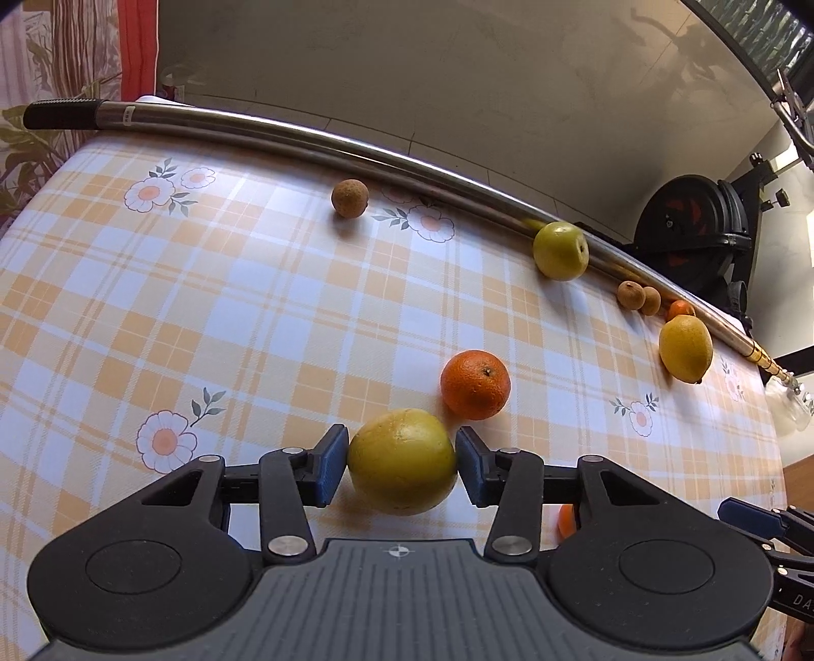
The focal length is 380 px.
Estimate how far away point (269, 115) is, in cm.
107.4
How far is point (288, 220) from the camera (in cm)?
23.7
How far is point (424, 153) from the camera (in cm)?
119.6
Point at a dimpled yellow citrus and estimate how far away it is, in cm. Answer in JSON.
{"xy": [402, 455], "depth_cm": 13.0}
